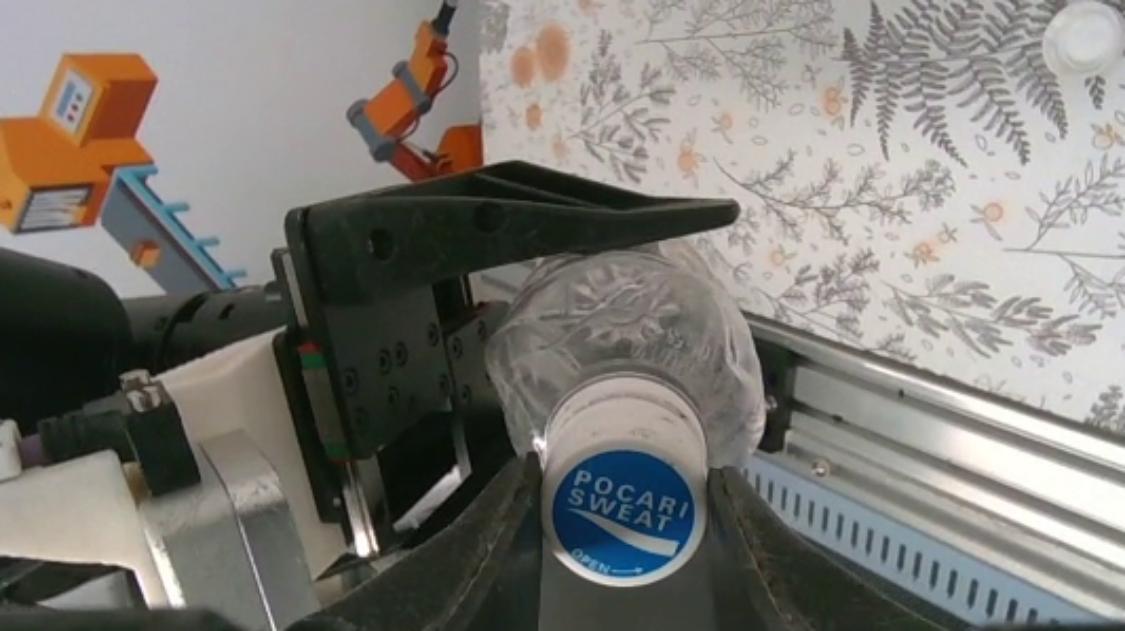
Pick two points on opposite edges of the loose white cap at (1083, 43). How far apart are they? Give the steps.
Real size ≈ 3.1 cm
Edge pixels: (1083, 1), (1083, 77)
Size in pixels = 77 - 1 = 76 px
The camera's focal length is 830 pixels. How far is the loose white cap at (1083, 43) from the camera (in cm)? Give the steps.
Depth = focal length · real size / size in pixels = 830 · 3.1 / 76 = 33.9 cm
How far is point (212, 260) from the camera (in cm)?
65.7
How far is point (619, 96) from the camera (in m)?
0.57
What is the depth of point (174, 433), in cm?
14.5
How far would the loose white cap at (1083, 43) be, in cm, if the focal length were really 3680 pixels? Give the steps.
Depth = focal length · real size / size in pixels = 3680 · 3.1 / 76 = 150.1 cm
